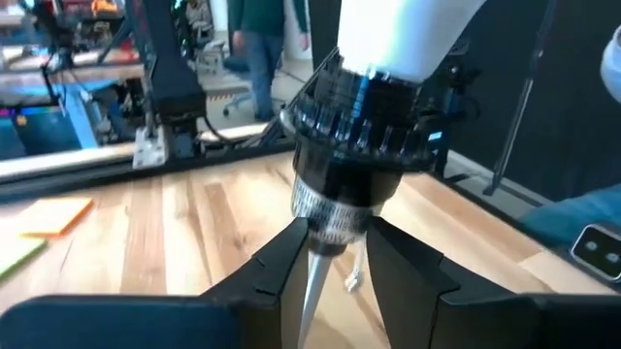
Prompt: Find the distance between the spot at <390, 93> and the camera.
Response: 90 mm.

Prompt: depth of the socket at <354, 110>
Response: 92 mm.

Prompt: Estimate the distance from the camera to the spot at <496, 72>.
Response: 1967 mm.

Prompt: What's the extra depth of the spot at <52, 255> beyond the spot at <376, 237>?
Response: 265 mm.

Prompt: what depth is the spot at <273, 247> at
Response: 79 mm.

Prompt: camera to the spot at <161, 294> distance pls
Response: 308 mm.

